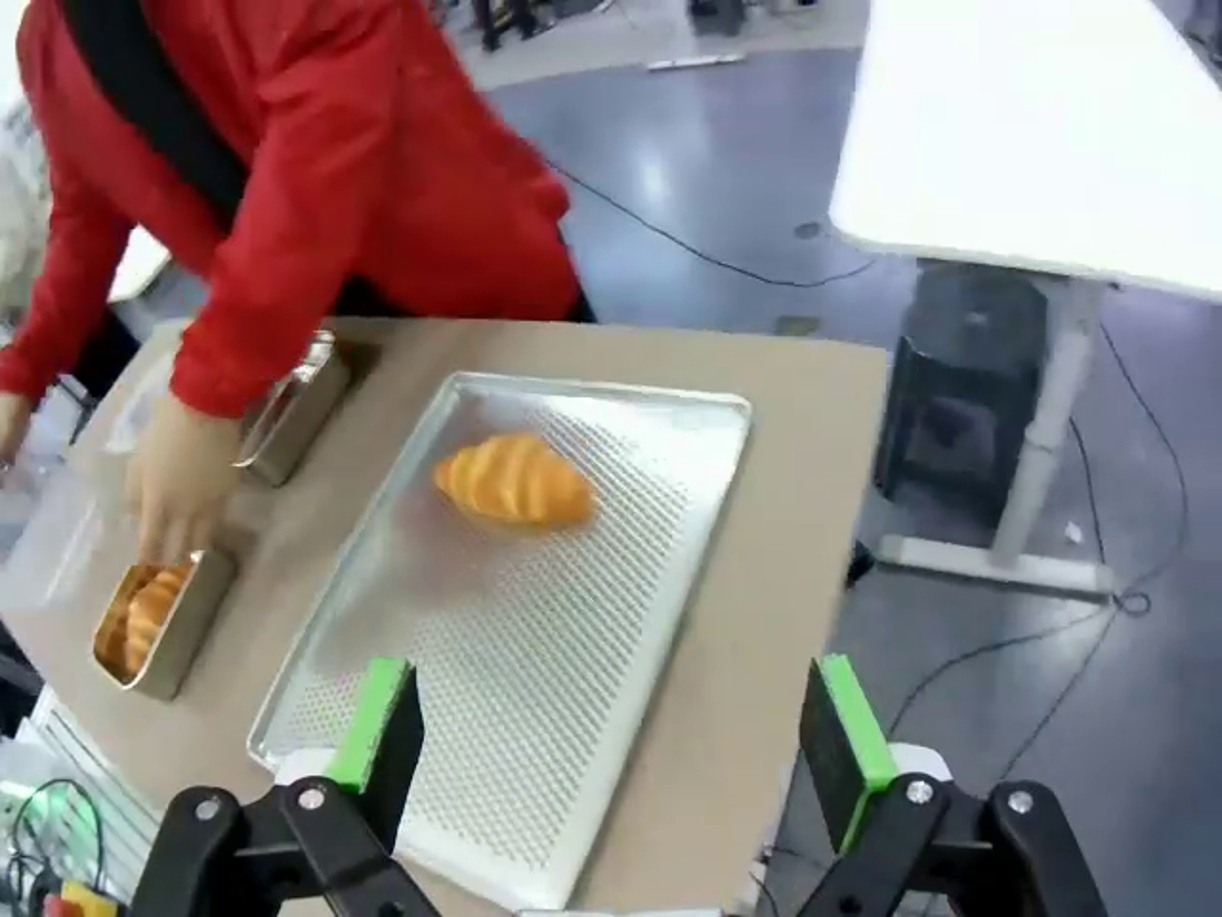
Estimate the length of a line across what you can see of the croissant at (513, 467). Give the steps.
True span ≈ 6.9 cm
Edges: (513, 434), (513, 522)
Span in pixels = 522 - 434 = 88 px
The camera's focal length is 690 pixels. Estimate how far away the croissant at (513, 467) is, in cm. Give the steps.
Distance from the camera = focal length · true span / span in pixels = 690 · 6.9 / 88 = 54.1 cm
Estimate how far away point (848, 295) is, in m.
1.81
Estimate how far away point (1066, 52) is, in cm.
73.1
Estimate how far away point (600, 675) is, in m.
0.46
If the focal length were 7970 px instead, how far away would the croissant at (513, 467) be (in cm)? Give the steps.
Distance from the camera = focal length · true span / span in pixels = 7970 · 6.9 / 88 = 624.9 cm
